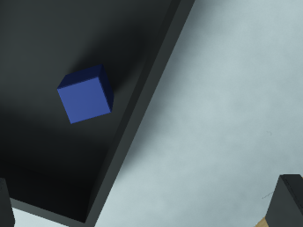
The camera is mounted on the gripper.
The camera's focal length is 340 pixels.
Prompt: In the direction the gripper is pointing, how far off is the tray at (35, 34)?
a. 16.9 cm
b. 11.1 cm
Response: b.

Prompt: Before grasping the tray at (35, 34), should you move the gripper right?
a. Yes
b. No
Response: b.

